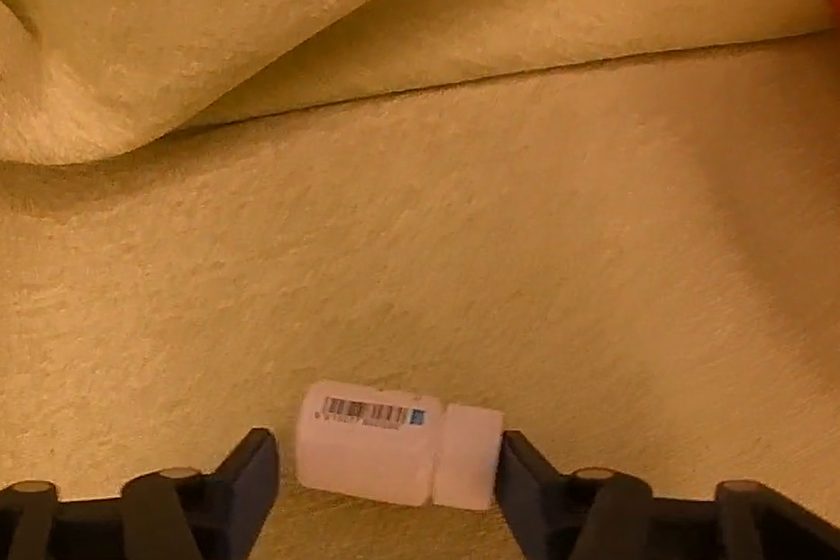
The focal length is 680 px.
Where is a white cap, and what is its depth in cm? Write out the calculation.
Location: (470, 446)
Endpoints: (460, 507), (475, 407)
Apparent span = sqrt((475 - 460)^2 + (507 - 407)^2) = 101 px
True span ≈ 2.2 cm
Depth = focal length * true span / apparent span = 680 * 2.2 / 101 = 14.8 cm
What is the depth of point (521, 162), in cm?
20.1
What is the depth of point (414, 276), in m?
0.189
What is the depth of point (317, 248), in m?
0.194
